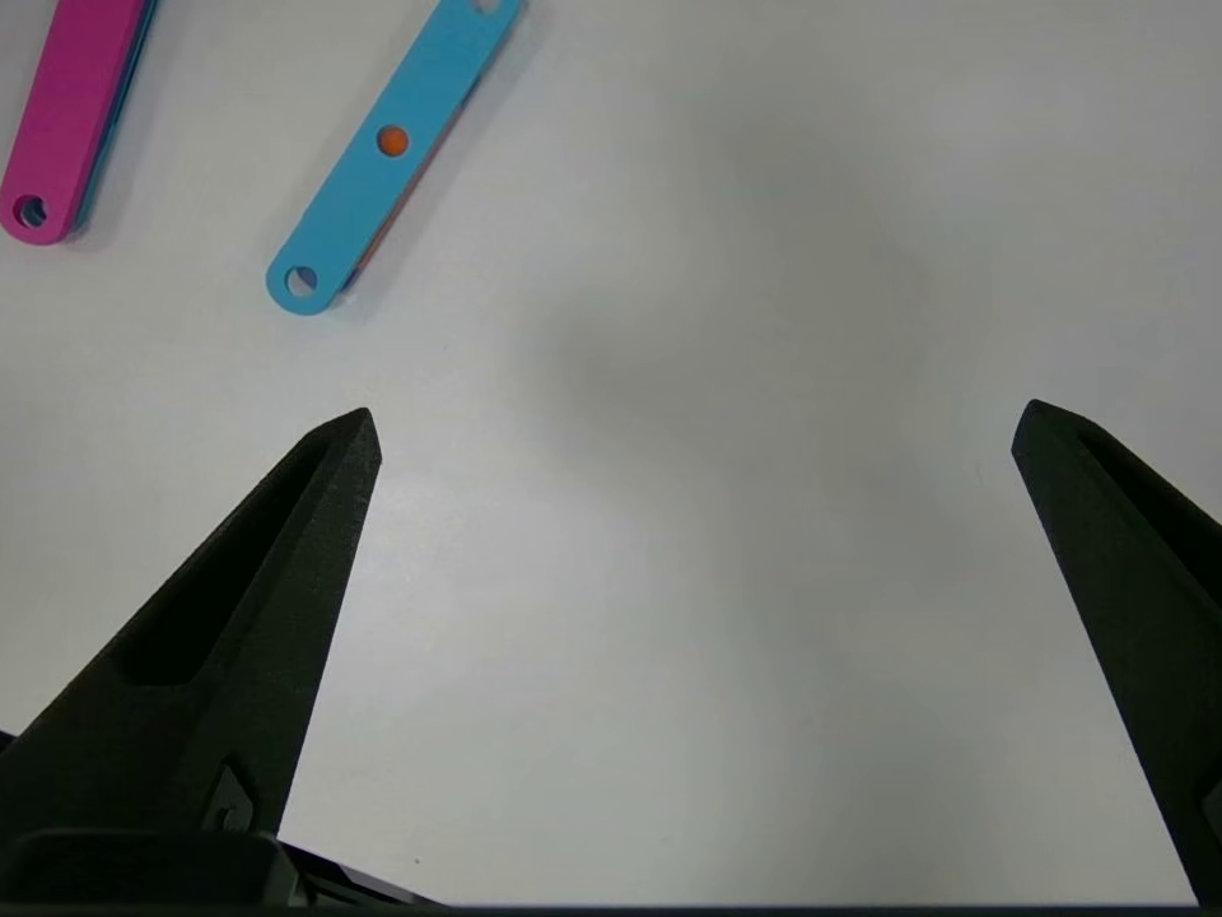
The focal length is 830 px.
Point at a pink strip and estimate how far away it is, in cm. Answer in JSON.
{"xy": [70, 68], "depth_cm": 23.6}
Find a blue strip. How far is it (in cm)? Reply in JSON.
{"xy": [427, 93], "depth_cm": 24.6}
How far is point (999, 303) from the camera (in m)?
0.283
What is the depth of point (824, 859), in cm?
29.9
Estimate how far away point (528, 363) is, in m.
0.270
